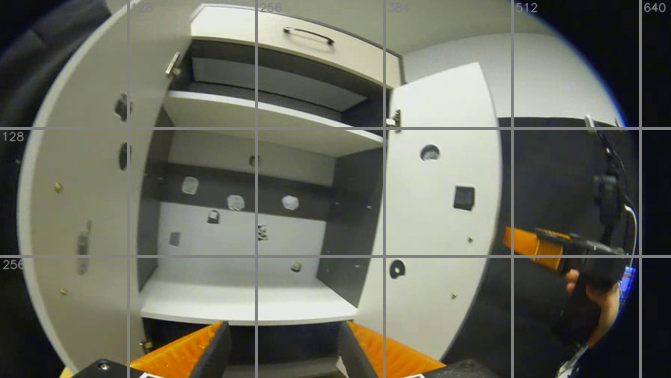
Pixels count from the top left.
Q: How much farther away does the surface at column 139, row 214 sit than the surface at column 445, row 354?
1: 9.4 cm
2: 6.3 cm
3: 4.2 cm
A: 2
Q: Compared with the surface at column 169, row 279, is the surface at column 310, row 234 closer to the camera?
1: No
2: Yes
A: 1
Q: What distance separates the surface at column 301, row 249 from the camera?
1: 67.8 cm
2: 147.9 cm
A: 1
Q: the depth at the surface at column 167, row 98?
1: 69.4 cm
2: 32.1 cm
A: 2
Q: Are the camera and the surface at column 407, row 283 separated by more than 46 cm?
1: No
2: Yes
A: 1
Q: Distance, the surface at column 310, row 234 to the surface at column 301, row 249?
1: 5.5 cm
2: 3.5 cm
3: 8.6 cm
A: 1
